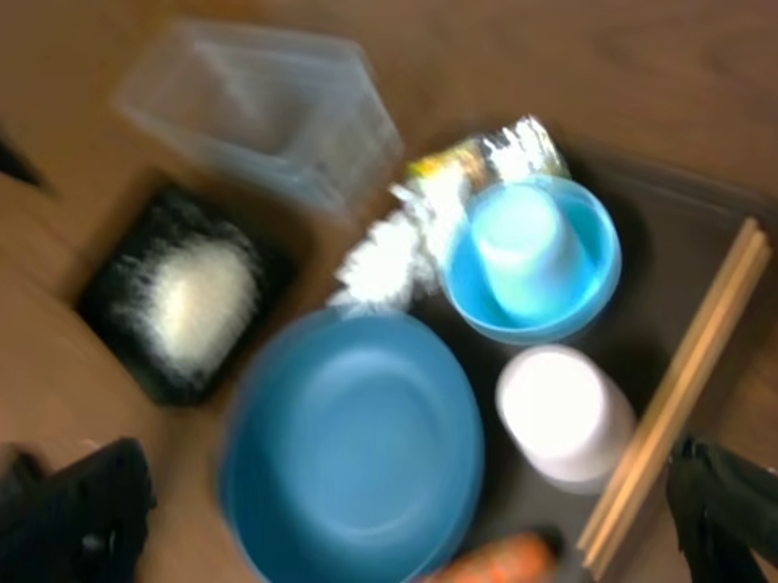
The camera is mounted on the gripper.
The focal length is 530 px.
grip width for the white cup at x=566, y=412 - 2.3 in
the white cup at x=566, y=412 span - 3.4 in
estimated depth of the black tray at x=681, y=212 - 14.4 in
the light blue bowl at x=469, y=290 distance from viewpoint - 14.7 in
